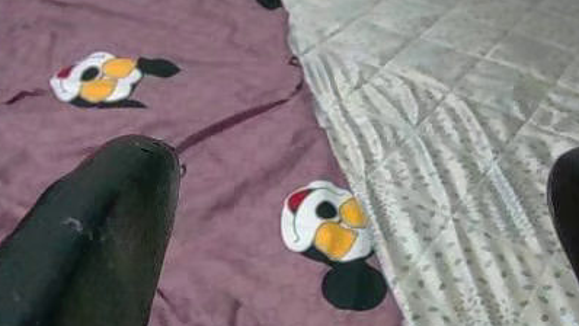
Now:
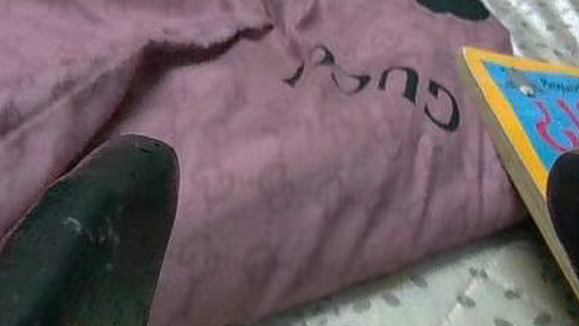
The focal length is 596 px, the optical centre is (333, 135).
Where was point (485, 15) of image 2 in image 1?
[382, 294]
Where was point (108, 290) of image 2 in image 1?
on the gripper
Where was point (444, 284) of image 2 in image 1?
out of view
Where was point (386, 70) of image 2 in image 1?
out of view
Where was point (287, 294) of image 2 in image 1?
out of view
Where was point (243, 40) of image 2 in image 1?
out of view
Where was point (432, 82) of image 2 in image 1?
out of view
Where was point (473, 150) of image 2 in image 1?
out of view
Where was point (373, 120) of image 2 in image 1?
out of view
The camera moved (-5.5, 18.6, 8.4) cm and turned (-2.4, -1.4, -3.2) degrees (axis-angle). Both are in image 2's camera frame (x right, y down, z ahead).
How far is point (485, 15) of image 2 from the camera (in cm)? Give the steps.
Same point in image 1: (382, 294)
Lens distortion: small
Without the rotation = (382, 294) rotated by (2.4, 1.4, 3.2) degrees = (388, 271)
Disparity in y = 271 − 15 = 256 px
Pixels from centre = 271 − 135 = 136 px
Depth = (focal length × move down − pixels from centre × move ahead) ÷ disparity = (596 × 18.6 − 136 × 8.4) ÷ 256 = (11085.6 − 1142.4) ÷ 256 = 9943.2 ÷ 256 = 38.8 cm
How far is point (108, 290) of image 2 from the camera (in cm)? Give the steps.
Same point in image 1: it moves with the camera, so can't triangulate
Estimated depth ≈ 7.0 cm
